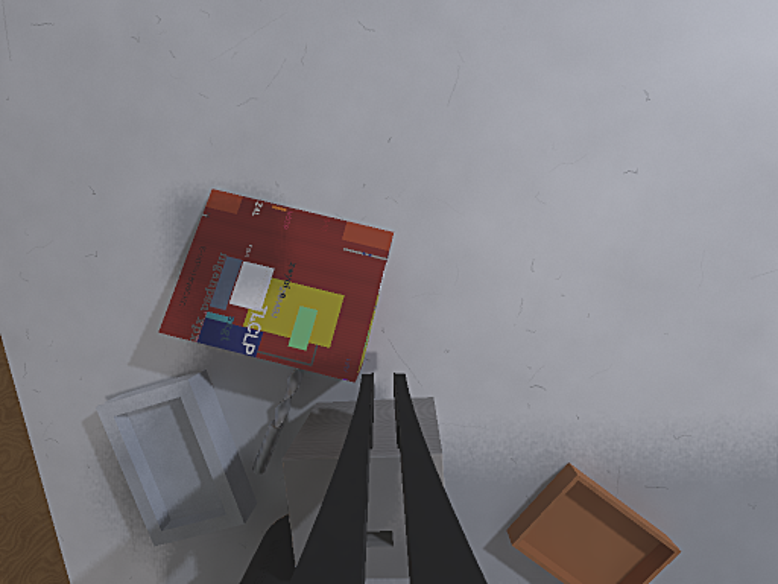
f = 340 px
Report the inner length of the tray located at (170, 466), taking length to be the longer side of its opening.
Roughly 2.9 in.

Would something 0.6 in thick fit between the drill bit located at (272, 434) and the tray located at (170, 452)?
Nope.

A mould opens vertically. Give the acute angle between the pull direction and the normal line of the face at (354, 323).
Roughly 18°.

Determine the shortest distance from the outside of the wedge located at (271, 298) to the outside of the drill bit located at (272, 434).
Roughly 0.2 in.

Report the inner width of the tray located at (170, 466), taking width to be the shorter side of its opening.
Roughly 1.6 in.

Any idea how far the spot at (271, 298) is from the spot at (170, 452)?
Roughly 4.5 in.

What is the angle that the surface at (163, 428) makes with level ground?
Roughly 0°.

